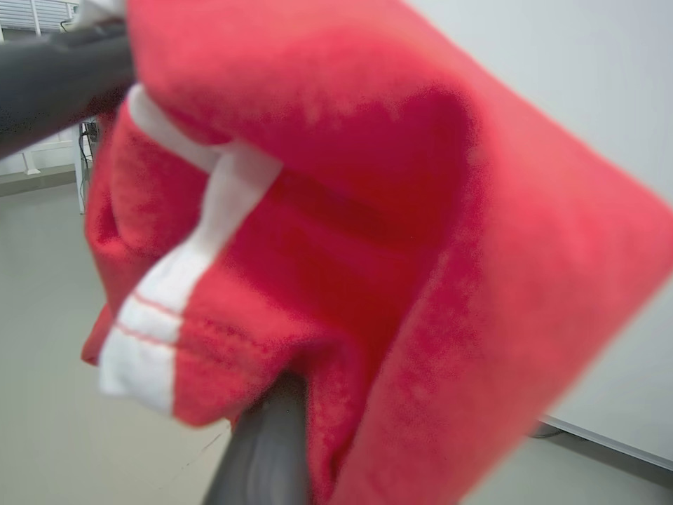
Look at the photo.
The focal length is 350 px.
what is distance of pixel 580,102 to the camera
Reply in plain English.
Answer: Pixel 580,102 appears at a camera distance of 455 millimeters.
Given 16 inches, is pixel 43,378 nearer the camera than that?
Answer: No.
